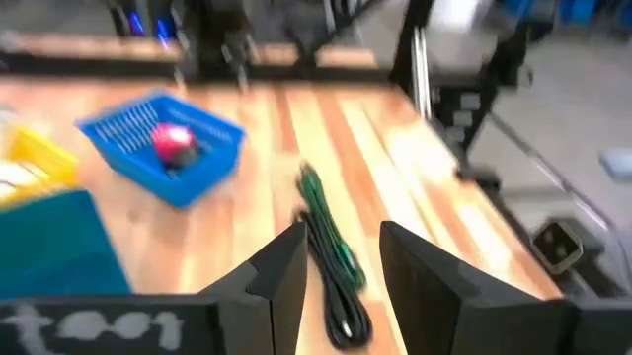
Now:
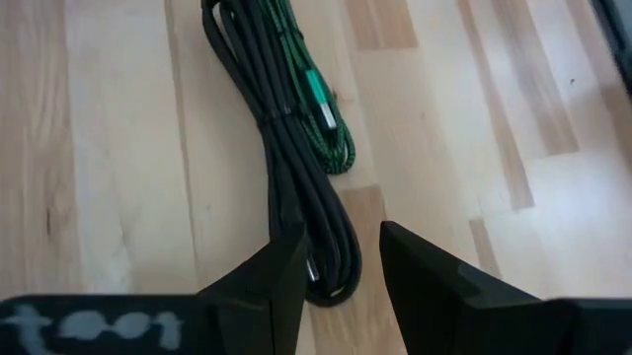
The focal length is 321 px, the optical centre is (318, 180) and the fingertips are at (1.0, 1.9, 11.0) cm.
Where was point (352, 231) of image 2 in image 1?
[367, 314]
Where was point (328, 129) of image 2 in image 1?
[353, 270]
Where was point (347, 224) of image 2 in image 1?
[364, 312]
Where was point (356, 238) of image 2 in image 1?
[370, 318]
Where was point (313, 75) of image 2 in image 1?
[344, 246]
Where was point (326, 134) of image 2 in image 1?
[352, 272]
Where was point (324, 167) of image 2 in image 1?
[352, 286]
